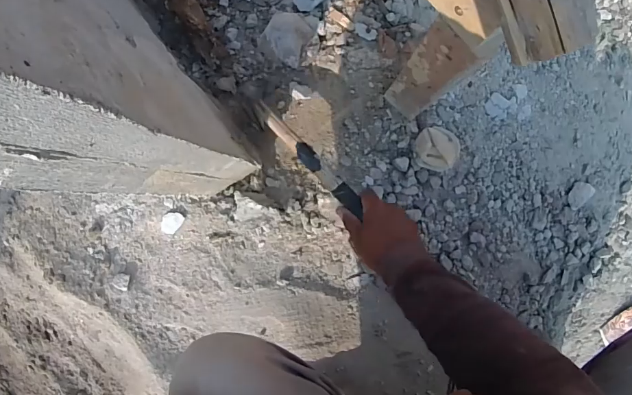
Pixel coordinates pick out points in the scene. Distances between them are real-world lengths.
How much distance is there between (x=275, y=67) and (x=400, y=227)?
33.7 centimetres

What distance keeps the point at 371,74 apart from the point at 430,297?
1.233 ft

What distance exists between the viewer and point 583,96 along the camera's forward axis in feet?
2.129

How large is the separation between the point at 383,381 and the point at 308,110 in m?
0.467

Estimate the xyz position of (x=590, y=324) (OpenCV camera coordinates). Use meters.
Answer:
(0.512, 0.255, 0.649)

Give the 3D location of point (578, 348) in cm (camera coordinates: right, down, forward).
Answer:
(49.3, 30.2, 65.4)

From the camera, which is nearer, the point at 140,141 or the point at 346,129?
the point at 140,141

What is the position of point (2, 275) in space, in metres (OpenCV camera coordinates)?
(-0.581, 0.167, 0.623)

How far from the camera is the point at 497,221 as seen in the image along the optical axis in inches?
26.18

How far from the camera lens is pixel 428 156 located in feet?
2.114

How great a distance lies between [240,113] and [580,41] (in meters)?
0.550

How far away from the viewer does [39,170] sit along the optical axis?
206 mm

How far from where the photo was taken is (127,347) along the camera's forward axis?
2.061ft

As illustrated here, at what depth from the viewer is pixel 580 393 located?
10.56 inches

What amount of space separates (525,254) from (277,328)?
1.427 feet

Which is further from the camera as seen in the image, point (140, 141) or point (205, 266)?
point (205, 266)

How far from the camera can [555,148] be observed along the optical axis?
2.155 feet

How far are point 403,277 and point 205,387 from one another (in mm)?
257

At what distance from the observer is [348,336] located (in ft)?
2.131

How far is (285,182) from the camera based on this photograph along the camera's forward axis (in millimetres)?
653
